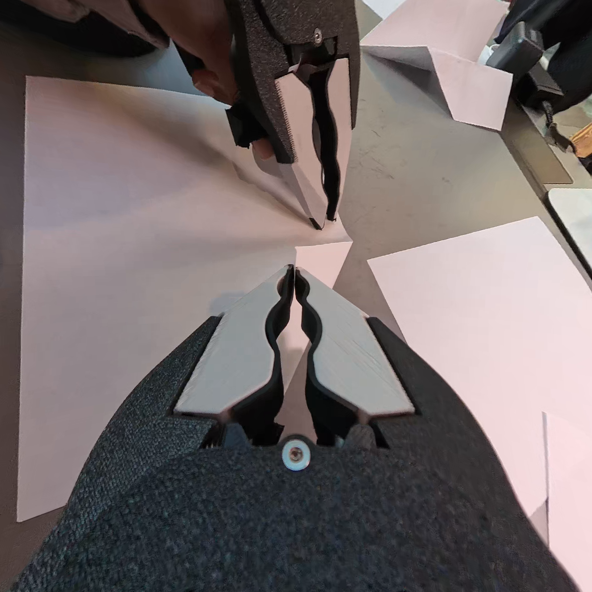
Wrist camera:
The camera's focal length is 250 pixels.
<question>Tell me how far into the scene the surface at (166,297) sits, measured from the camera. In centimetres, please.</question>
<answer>Around 15.9 centimetres.</answer>
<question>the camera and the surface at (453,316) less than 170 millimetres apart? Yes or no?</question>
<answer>No.</answer>
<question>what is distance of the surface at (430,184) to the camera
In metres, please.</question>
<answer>Around 0.279 metres.</answer>
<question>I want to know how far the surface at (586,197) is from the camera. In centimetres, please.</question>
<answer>Around 37.0 centimetres.</answer>
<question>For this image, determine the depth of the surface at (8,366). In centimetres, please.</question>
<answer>Around 12.5 centimetres.</answer>
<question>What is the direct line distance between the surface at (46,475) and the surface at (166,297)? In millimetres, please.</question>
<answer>Around 99 millimetres.</answer>
